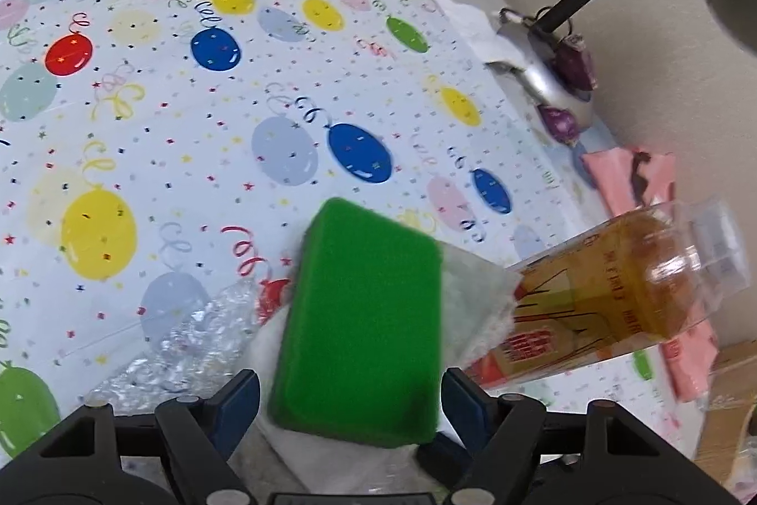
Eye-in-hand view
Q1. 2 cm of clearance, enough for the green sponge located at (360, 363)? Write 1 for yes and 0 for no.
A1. 0

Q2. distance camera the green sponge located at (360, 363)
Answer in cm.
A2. 14.3

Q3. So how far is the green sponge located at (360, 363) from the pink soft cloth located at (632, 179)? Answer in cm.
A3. 52.2

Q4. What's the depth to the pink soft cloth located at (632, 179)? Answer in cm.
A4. 46.1

